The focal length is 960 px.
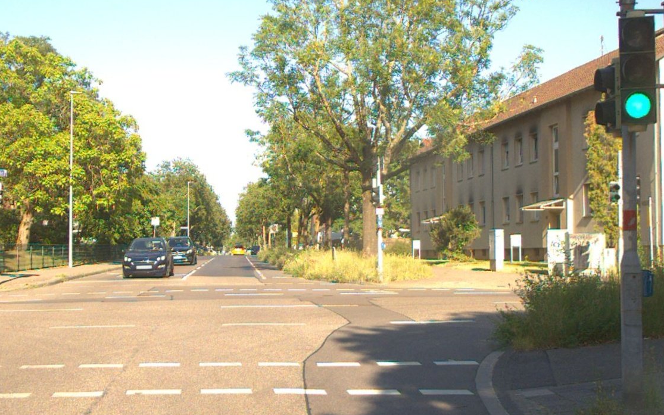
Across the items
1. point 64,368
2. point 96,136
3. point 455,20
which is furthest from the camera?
point 96,136

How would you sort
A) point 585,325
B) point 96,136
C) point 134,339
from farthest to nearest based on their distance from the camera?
1. point 96,136
2. point 134,339
3. point 585,325

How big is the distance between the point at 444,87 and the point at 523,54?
513 cm

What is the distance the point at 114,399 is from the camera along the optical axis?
870 centimetres

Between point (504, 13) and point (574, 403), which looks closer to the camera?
point (574, 403)

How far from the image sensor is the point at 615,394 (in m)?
8.68

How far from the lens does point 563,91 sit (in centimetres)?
4460

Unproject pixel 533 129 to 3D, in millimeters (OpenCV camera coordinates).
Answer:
(9876, -3665, 48144)

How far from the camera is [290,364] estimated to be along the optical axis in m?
11.2

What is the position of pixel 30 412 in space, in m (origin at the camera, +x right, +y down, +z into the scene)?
(-2.59, 1.68, 8.10)

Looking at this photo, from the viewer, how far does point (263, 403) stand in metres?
8.49

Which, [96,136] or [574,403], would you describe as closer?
[574,403]

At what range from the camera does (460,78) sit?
33.8 m

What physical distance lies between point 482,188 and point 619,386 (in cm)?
4787

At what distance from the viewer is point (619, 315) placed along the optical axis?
1207cm

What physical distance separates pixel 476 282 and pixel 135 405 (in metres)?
21.7

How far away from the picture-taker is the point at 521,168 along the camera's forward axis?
49630 millimetres

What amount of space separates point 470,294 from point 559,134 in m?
22.4

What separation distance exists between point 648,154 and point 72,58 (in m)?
31.5

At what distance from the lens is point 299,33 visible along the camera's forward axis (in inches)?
1370

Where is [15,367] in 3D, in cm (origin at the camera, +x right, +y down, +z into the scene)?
(-372, 179, 1104)

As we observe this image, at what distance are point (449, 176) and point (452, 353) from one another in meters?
49.8

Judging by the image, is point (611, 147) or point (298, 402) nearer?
point (298, 402)
